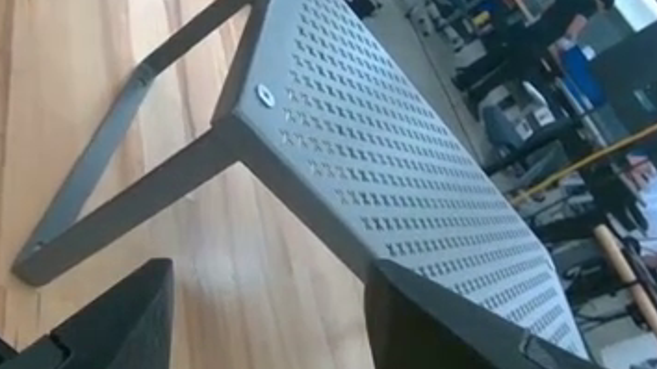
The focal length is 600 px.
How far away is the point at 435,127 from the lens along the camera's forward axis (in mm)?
407

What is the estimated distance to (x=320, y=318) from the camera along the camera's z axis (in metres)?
0.449

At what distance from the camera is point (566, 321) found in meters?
0.429

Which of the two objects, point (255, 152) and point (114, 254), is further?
point (114, 254)

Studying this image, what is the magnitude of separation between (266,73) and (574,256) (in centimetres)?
286.8

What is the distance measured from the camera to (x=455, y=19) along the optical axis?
13.035 feet

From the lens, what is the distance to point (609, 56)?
10.345 ft

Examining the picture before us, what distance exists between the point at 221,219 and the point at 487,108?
3392mm

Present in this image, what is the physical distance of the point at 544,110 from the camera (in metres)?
3.474

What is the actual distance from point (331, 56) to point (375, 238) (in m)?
0.109

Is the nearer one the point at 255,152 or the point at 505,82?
the point at 255,152

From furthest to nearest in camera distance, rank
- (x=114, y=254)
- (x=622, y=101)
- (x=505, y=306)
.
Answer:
(x=622, y=101) > (x=505, y=306) > (x=114, y=254)

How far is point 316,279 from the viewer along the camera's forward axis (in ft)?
1.550

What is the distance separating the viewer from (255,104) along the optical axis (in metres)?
0.206

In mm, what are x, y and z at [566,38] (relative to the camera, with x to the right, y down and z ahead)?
(1295, -816, 3593)

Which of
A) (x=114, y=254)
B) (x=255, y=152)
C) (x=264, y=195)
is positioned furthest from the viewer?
(x=264, y=195)

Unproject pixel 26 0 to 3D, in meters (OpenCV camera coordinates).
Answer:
(-0.185, -0.114, 0.343)

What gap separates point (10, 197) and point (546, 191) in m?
3.046

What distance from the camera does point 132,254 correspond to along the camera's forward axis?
31.5 centimetres

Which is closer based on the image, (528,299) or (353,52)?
(353,52)

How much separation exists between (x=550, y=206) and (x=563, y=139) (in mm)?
350

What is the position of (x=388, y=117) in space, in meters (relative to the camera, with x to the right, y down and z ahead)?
(0.031, -0.036, 0.335)

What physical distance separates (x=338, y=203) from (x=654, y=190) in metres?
2.903
